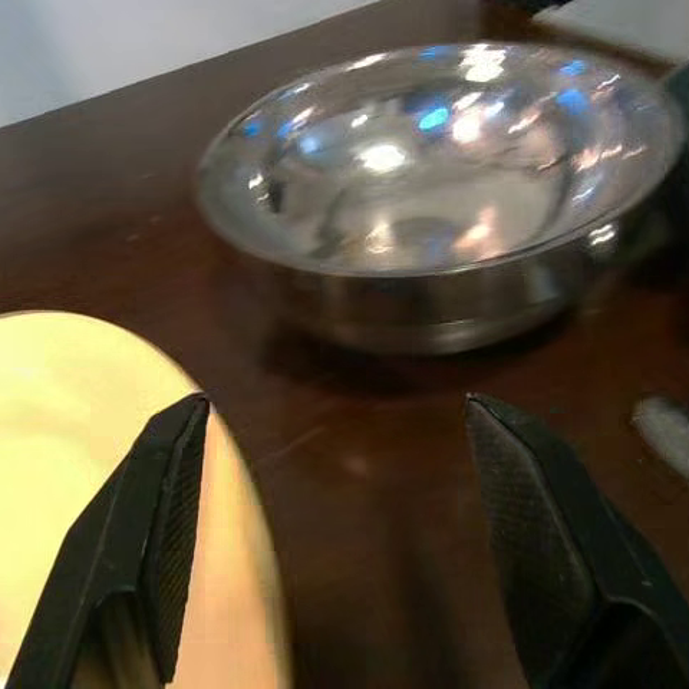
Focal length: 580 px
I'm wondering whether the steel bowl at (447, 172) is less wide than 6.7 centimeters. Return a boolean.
False
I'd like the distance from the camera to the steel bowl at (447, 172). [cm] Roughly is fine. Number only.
23
